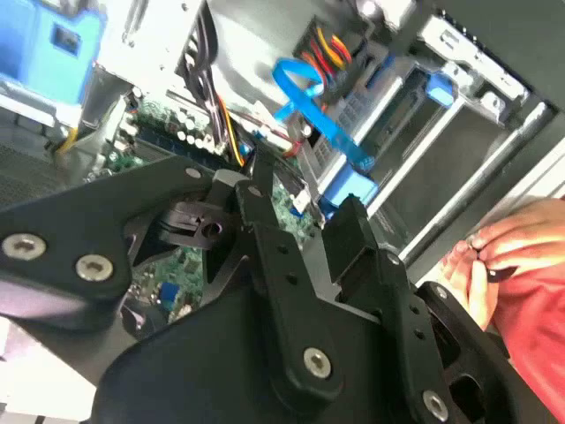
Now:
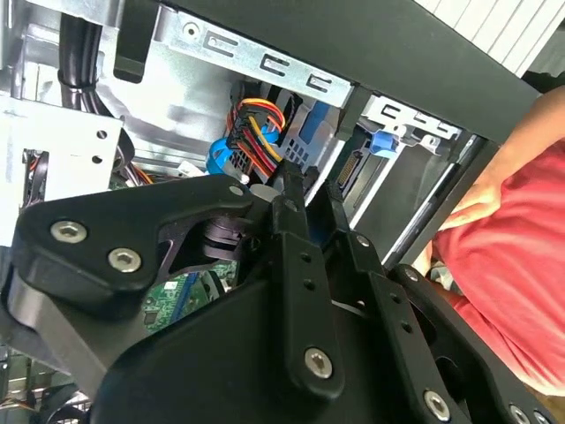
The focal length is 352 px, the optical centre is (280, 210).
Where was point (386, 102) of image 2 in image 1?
[445, 26]
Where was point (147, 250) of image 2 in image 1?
on the gripper
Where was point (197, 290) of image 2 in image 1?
hidden
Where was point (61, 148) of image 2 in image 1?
out of view
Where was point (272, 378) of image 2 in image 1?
on the gripper
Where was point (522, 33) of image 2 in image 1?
out of view
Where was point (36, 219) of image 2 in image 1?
on the gripper
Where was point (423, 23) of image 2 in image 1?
out of view
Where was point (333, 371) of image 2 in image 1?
on the gripper
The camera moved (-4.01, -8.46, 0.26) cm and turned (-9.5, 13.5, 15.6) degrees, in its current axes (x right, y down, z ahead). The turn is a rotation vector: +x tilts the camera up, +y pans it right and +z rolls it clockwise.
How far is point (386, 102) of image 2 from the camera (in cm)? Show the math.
Match in image 1: (445, 26)
Lens distortion: small
With the camera's turn undone = (445, 26) rotated by (9.5, -13.5, -15.6) degrees = (302, -70)
Disparity in y = -70 − 102 = -172 px
Pixels from centre = -70 − 210 = -280 px
Depth = (focal length × move down − pixels from centre × move ahead) ÷ disparity = (352 × (-8.46) − (-280) × 0.26) ÷ (-172) = (-2977.92 − (-72.8)) ÷ (-172) = -2905.12 ÷ (-172) = 16.9 cm
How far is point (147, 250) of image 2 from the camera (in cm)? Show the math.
Match in image 1: it moves with the camera, so can't triangulate
Depth by eye ≈ 7.3 cm
